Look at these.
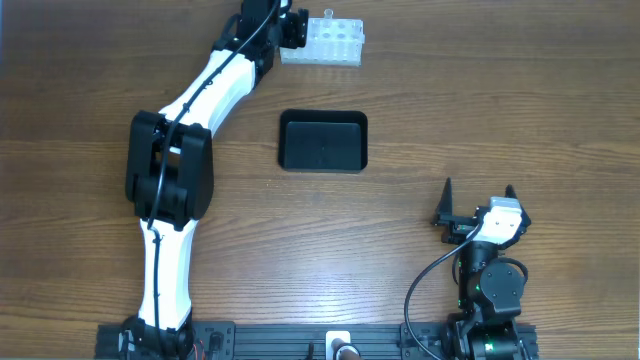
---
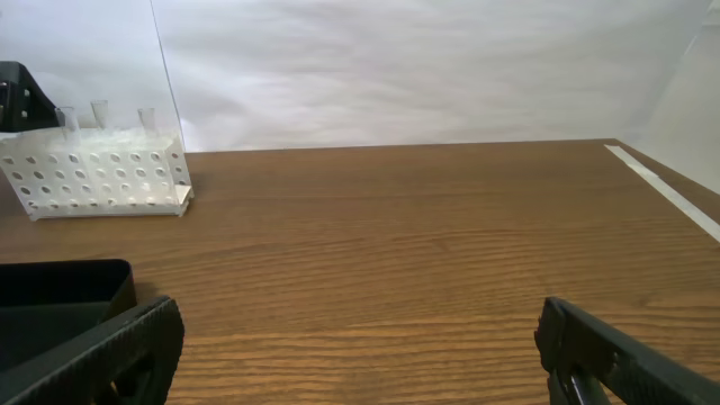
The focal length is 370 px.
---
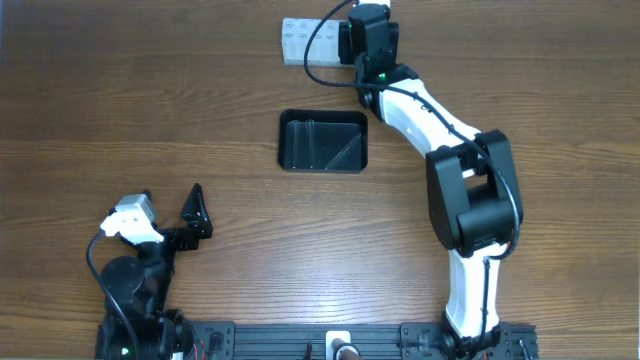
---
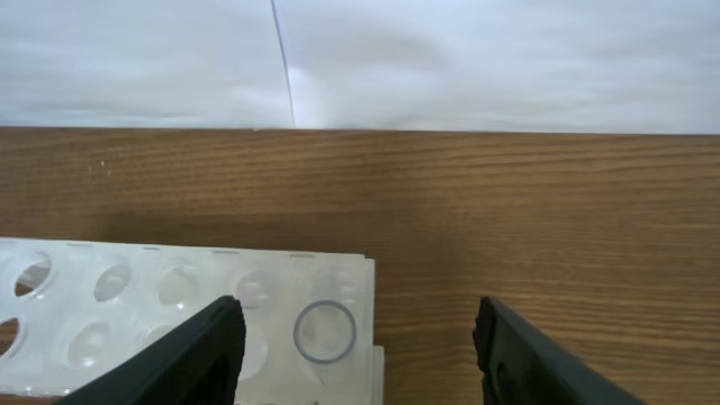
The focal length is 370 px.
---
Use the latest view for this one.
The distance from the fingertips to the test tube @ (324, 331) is 4.5 cm.
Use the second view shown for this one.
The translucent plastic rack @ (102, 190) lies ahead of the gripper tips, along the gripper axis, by 27.2 cm.
